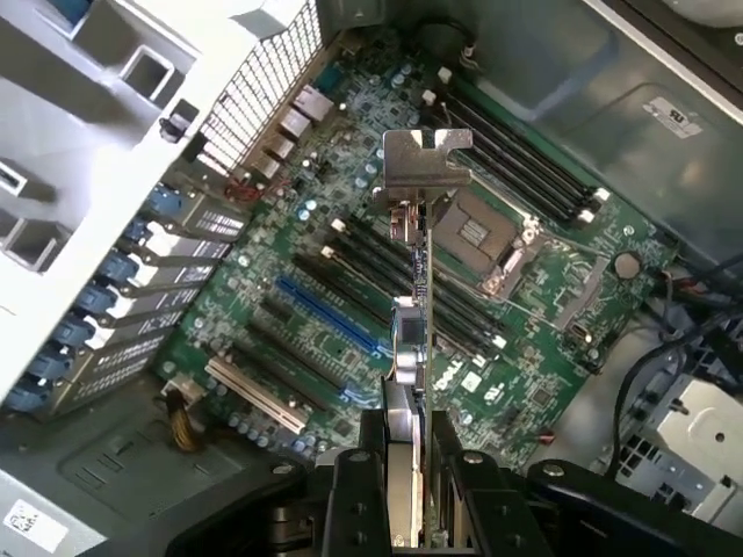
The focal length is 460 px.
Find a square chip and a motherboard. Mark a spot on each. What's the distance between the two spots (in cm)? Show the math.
Square chip: at (470, 231), depth ~ 34.9 cm
Motherboard: at (548, 261), depth ~ 35.3 cm
Gap across the image ~ 6.5 cm
Depth gap = 35.3 - 34.9 = 0.4 cm
Total distance = sqrt(gap across the image**2 + depth gap**2) = sqrt(6.5**2 + 0.4**2) = 6.5 cm
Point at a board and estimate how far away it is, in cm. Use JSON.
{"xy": [504, 400], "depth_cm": 35.6}
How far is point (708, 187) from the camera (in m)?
0.28
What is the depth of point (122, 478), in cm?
24.6
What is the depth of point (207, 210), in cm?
25.4
